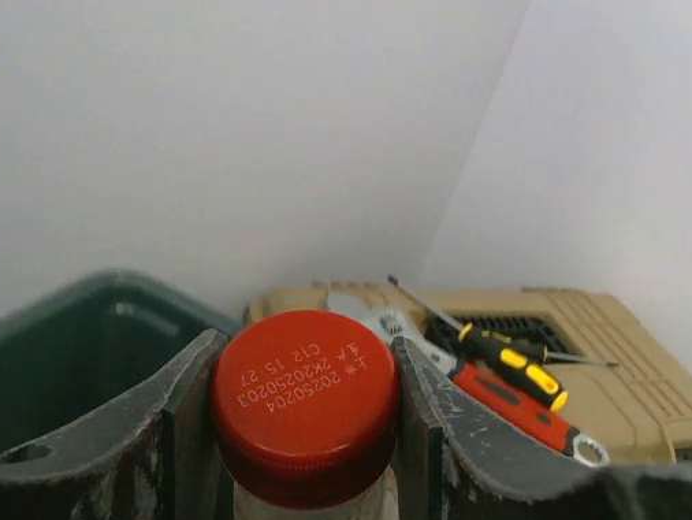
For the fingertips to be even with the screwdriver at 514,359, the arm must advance 17.9 centimetres.
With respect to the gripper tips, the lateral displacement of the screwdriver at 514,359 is 15.2 centimetres right.
